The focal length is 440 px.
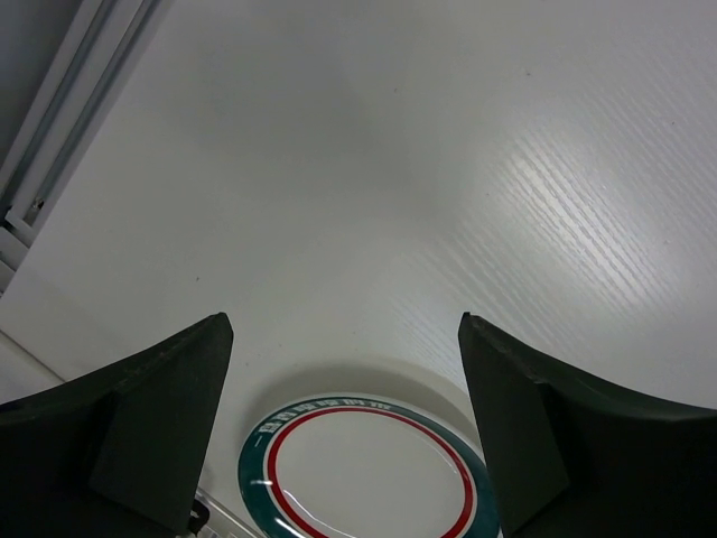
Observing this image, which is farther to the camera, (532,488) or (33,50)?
(33,50)

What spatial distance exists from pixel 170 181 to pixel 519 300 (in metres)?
0.224

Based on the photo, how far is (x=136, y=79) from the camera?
0.820 feet

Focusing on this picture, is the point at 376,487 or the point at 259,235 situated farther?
the point at 376,487

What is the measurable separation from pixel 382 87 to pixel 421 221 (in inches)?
2.95

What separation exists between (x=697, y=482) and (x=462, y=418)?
26.5 cm

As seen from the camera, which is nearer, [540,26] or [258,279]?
[540,26]

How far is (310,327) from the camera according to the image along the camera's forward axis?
11.59 inches

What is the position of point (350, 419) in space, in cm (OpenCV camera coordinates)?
(-0.9, 10.7, 31.3)

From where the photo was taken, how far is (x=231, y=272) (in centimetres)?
28.9

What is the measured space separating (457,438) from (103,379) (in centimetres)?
24.9

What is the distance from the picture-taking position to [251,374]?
32.0cm

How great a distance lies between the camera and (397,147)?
0.239 metres

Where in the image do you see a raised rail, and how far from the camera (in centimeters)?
[57, 146], 29.0 centimeters

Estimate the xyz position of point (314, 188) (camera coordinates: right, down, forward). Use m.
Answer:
(-0.028, -0.047, 0.256)

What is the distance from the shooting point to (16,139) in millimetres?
306

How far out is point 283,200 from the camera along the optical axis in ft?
0.861

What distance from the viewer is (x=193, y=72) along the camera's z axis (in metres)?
0.243
